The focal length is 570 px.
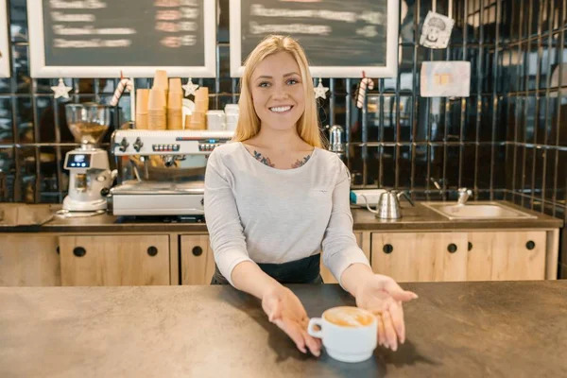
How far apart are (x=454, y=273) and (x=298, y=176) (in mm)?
1421

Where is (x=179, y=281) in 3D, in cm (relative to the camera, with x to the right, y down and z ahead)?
(-48, 43, 265)

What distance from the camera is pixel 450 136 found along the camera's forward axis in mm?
3287

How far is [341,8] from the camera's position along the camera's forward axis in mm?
3105

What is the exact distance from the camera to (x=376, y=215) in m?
2.77

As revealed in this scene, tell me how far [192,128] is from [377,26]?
1177mm

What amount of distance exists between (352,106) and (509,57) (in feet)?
2.94

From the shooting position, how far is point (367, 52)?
3160 millimetres

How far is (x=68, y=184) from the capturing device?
3.20 meters

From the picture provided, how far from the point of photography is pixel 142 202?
263cm

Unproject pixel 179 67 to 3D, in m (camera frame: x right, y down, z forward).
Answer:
(-0.56, -0.65, 3.08)

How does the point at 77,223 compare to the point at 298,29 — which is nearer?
the point at 77,223

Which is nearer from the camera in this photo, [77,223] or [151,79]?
[77,223]

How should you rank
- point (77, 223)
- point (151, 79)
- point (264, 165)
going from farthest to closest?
point (151, 79) > point (77, 223) > point (264, 165)

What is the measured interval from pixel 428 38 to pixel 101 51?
179 centimetres

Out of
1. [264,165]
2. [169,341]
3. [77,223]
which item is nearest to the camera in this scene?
[169,341]

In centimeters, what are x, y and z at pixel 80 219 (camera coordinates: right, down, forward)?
(-95, 14, 268)

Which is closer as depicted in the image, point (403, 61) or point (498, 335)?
point (498, 335)

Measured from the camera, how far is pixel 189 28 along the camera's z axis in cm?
306

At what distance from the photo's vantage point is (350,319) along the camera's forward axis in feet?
3.14

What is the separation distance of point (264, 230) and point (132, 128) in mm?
1613

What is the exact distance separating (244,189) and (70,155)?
5.15ft

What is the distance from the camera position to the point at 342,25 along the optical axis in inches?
123
